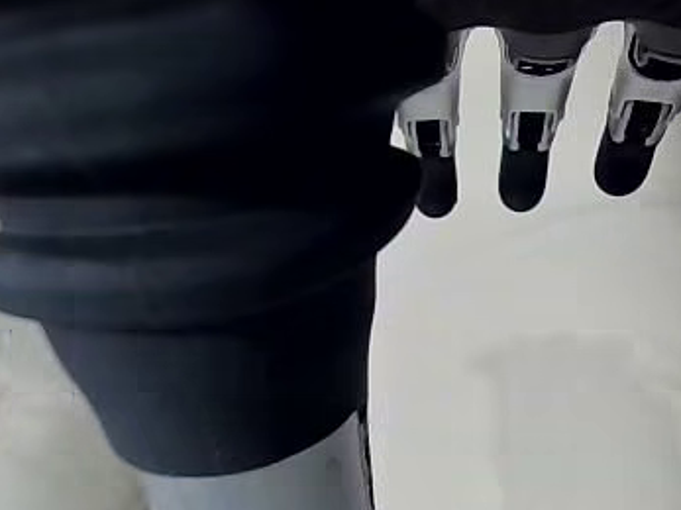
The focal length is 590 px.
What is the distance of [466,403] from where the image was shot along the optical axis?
0.309 metres

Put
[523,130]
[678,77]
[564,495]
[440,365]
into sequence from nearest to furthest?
[678,77]
[523,130]
[564,495]
[440,365]

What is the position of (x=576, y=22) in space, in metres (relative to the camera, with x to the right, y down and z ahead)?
(0.030, -0.029, 0.074)

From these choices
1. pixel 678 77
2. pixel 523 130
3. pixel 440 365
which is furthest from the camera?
pixel 440 365

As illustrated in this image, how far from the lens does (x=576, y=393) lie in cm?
27.8

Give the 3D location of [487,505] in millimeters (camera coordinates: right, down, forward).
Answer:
(74, 127, 282)

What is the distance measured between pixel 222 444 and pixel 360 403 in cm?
1.6

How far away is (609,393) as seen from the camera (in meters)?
0.274

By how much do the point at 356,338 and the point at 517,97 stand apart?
0.344 ft

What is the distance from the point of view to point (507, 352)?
0.987 ft

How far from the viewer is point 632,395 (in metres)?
0.273

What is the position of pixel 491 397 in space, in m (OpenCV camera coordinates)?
(0.079, 0.075, 0.299)

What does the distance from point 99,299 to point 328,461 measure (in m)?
0.029

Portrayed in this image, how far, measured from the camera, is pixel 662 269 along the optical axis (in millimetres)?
313

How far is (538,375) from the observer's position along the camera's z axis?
11.34 inches

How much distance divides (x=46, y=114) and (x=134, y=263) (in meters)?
0.013

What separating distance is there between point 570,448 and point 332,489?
240 millimetres

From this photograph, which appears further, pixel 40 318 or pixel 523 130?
pixel 523 130

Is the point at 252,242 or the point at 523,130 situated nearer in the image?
the point at 252,242

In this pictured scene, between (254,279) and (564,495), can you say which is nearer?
(254,279)

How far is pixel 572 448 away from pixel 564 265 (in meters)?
0.098

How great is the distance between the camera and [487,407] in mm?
299

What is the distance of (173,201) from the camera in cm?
5.4
